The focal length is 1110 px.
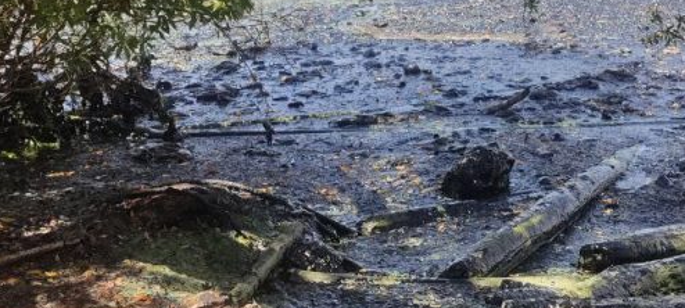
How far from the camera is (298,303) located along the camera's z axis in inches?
253

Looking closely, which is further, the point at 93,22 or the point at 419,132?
the point at 419,132

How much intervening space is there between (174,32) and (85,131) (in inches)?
281

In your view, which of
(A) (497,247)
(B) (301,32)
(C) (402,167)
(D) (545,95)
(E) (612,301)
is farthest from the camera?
(B) (301,32)

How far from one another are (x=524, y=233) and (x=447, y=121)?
4.89 m

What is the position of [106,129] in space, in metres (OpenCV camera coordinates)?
(-2.40, -0.26, 11.61)

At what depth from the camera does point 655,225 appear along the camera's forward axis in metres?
8.30

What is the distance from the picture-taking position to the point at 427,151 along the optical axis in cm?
1096

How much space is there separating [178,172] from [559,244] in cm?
387

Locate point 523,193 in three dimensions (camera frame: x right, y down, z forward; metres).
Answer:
(1.54, 0.34, 9.40)

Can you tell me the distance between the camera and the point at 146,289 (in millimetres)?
6229

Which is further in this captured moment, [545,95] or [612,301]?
[545,95]

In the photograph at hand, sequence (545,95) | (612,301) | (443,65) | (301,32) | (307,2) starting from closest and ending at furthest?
(612,301) → (545,95) → (443,65) → (301,32) → (307,2)

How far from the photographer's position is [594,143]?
36.2 ft

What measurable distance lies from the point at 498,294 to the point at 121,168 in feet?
16.0

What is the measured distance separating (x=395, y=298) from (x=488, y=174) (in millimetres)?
3022

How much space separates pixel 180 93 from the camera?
566 inches

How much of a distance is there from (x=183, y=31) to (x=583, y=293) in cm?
1354

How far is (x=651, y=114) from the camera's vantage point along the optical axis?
1213 centimetres

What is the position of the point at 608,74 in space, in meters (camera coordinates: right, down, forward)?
(3.45, -1.03, 14.17)

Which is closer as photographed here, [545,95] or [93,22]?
[93,22]

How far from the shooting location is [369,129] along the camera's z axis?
12.1 meters

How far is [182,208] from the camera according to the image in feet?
23.9
